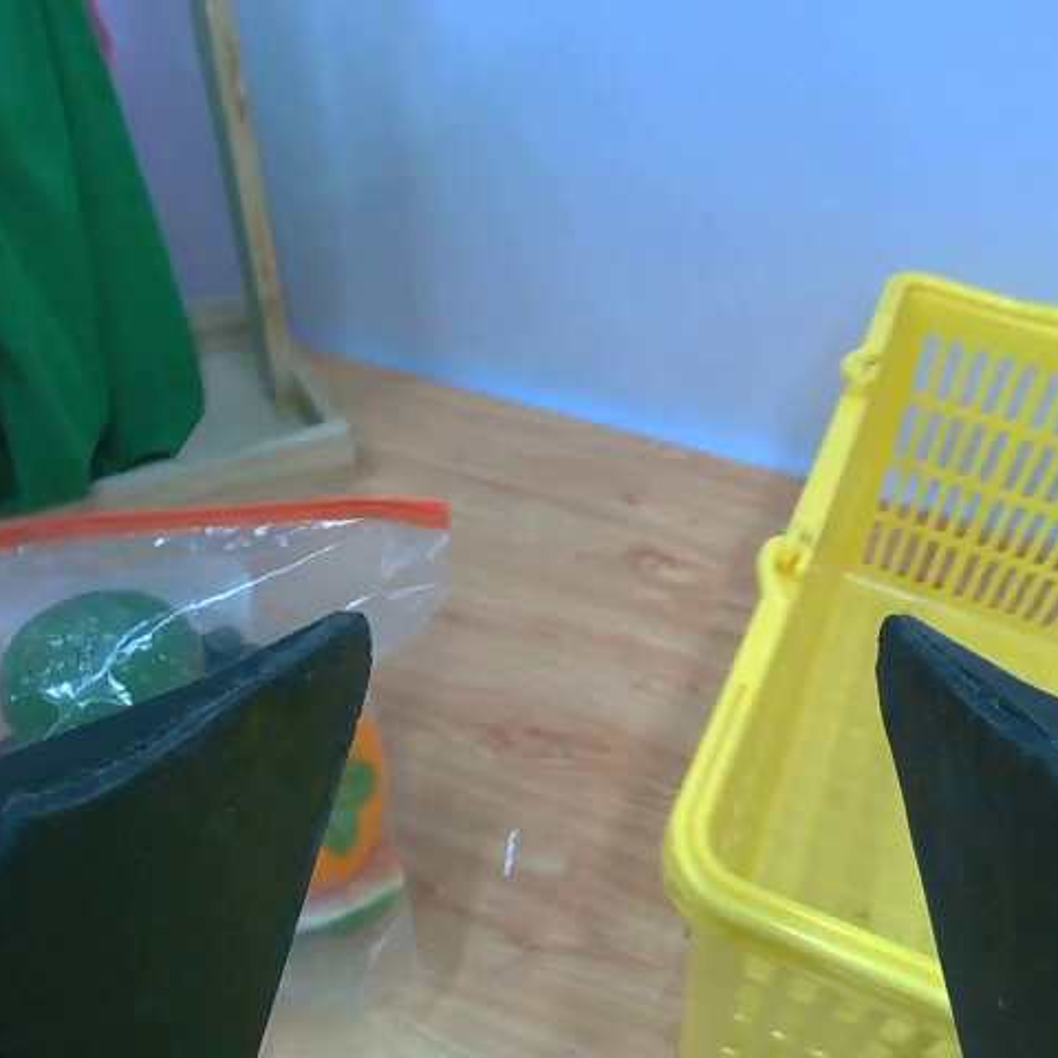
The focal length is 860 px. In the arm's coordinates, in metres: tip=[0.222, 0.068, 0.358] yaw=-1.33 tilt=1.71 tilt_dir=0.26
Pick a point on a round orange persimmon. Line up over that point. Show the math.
Round orange persimmon: at (358, 816)
Spot straight below the gripper: below the picture
Gap right in the picture: about -0.088 m
Gap up in the picture: about 0.086 m
Picture right, in the arm's axes = (cos(yaw), sin(yaw)) = (cos(-1.33), sin(-1.33)) = (0.238, -0.971)
Picture up, in the arm's axes = (-sin(yaw), cos(yaw)) = (0.971, 0.238)
Move = gap right * picture right + gap up * picture up = -0.088 * (0.238, -0.971) + 0.086 * (0.971, 0.238) = (0.063, 0.106) m
Target = tip + move = (0.222, 0.068) + (0.063, 0.106) = (0.285, 0.174) m
Distance to move = sqrt(0.063^2 + 0.106^2) = 0.123 m
Lined up to begin with (within 0.02 m)? 0.123 >= 0.02, so no
